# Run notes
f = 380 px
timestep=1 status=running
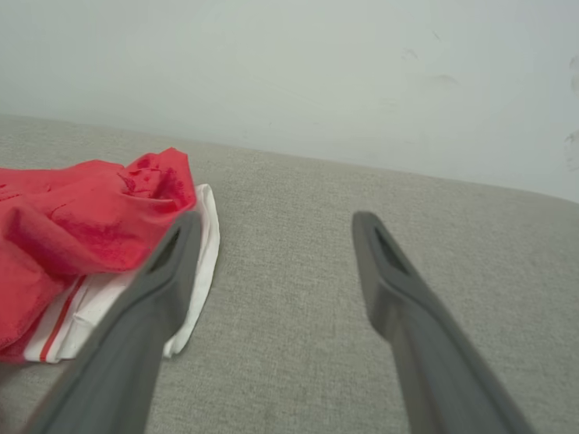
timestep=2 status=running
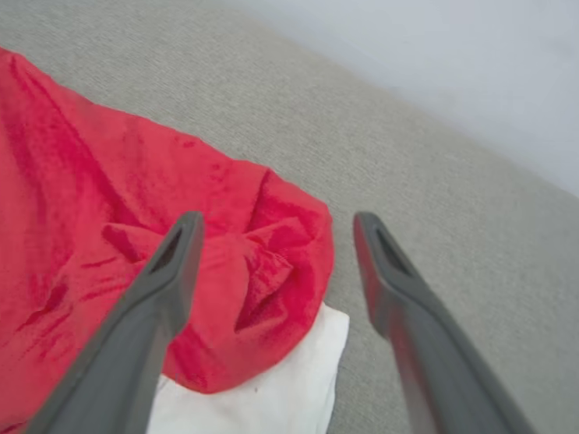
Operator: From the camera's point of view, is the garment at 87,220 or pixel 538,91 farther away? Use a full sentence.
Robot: Between pixel 538,91 and the garment at 87,220, the one lying at greater depth is pixel 538,91.
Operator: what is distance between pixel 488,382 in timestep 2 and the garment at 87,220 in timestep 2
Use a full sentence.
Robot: The actual distance between pixel 488,382 in timestep 2 and the garment at 87,220 in timestep 2 is close to 0.248 m.
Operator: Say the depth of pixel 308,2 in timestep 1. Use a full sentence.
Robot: The distance between the camera and pixel 308,2 in timestep 1 comes out to 0.482 m.
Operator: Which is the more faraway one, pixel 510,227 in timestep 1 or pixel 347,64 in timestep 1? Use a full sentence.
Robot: Measured from the camera, the farther of pixel 510,227 in timestep 1 and pixel 347,64 in timestep 1 is pixel 347,64 in timestep 1.
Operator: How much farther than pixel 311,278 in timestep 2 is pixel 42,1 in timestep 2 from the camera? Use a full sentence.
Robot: With pixel 311,278 in timestep 2 set to zero depth, pixel 42,1 in timestep 2 sits at 0.120 m.
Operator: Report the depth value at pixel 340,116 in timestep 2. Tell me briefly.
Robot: Pixel 340,116 in timestep 2 sits 0.374 m from the camera.
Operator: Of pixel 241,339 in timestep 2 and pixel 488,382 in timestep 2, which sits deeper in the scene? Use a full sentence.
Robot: Out of pixel 241,339 in timestep 2 and pixel 488,382 in timestep 2, the one further from the camera is pixel 241,339 in timestep 2.
